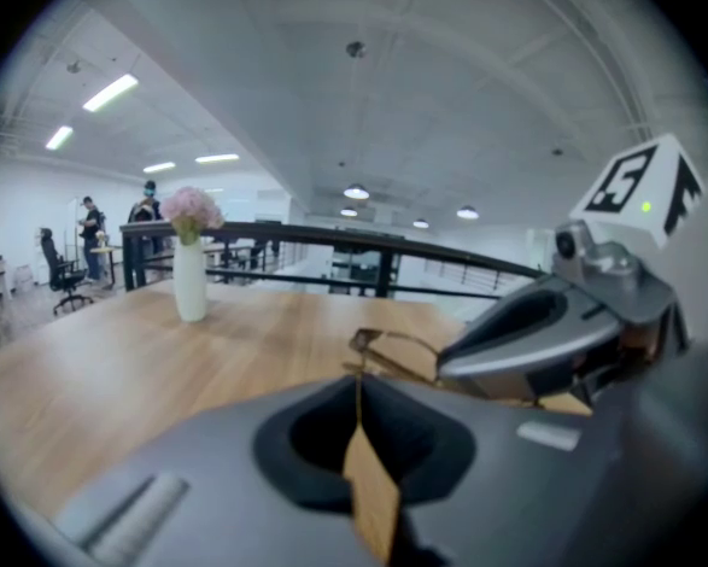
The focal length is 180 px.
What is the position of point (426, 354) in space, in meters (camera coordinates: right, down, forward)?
(0.150, 0.147, 0.347)

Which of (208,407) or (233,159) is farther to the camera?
(233,159)

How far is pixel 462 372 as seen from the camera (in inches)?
3.36

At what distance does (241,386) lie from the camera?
20.6 centimetres

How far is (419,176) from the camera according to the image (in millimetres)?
3836

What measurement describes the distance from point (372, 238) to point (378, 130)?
3387mm

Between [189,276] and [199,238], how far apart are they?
0.289 ft

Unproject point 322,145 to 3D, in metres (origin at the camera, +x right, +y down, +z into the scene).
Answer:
(-0.654, -2.860, 3.208)

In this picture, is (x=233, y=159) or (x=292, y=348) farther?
(x=233, y=159)

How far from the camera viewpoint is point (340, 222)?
607.2 centimetres

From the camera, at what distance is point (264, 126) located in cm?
176.0

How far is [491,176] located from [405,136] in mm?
2174

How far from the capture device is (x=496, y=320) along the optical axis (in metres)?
0.10

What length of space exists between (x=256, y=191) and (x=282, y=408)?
5.34m

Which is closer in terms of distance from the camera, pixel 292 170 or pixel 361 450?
pixel 361 450

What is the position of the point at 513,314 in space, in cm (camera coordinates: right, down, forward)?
(10.8, 2.1, 9.9)

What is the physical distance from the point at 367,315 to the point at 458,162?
4.29m

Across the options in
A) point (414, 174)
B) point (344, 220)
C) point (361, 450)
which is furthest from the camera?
point (344, 220)

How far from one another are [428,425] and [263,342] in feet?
1.12

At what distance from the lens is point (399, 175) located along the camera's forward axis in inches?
153.90

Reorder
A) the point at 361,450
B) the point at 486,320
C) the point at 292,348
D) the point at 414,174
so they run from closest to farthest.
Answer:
1. the point at 486,320
2. the point at 361,450
3. the point at 292,348
4. the point at 414,174

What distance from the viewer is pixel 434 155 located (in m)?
3.10

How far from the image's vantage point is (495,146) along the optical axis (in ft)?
7.69
